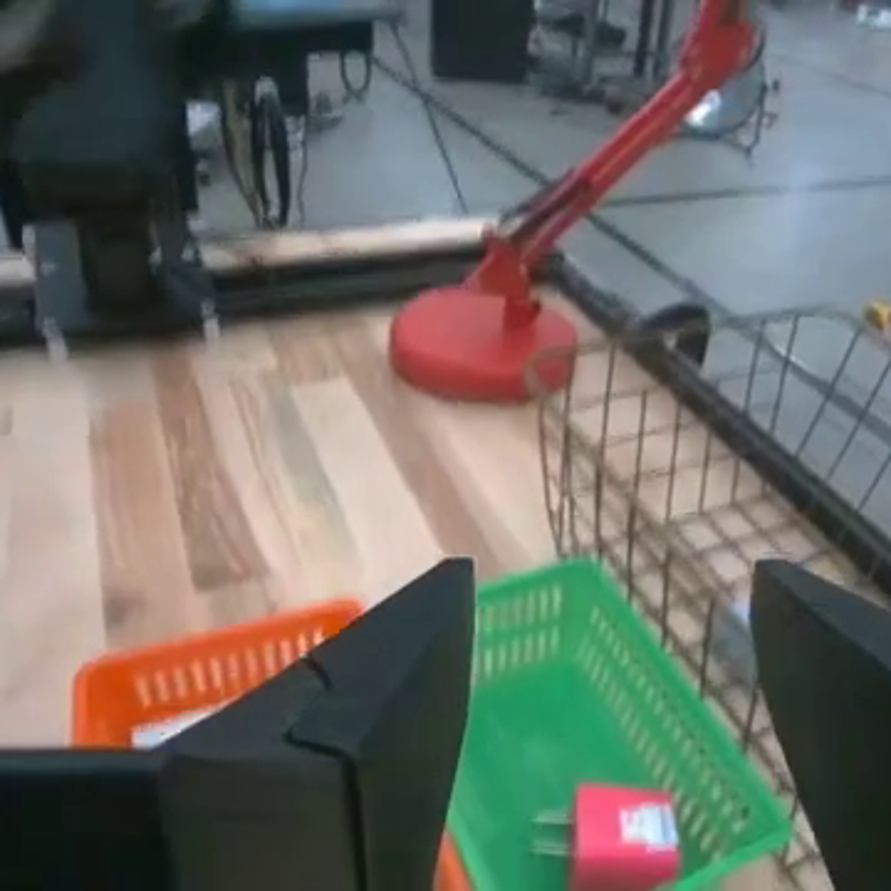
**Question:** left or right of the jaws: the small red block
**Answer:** right

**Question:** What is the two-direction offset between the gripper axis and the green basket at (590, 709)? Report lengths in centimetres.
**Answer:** right by 1.3 centimetres, down by 18.8 centimetres

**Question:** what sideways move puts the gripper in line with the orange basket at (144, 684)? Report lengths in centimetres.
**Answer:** left by 16.6 centimetres

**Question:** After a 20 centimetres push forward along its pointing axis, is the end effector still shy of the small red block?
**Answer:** no

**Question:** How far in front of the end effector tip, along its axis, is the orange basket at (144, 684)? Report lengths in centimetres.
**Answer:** about 16.6 centimetres

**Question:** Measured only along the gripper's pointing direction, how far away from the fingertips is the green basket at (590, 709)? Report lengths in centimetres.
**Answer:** about 21.3 centimetres

